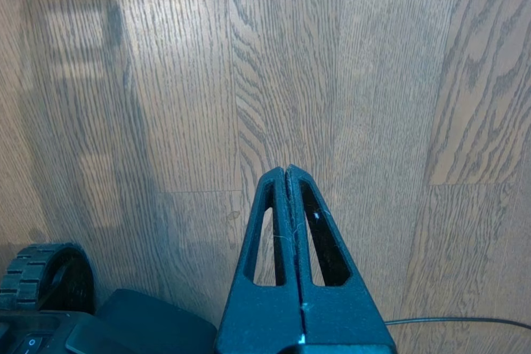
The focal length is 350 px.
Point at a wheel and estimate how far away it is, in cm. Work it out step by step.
Pixel: (46, 282)
Endpoints: (5, 275), (92, 278)
Size in the image = sqrt((92 - 5)^2 + (278 - 275)^2) = 87 px
True size: about 11.7 cm
Depth = focal length * true size / size in the image = 350 * 11.7 / 87 = 47.1 cm
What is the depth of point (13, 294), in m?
0.430
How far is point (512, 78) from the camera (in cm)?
41.1
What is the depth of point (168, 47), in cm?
41.4
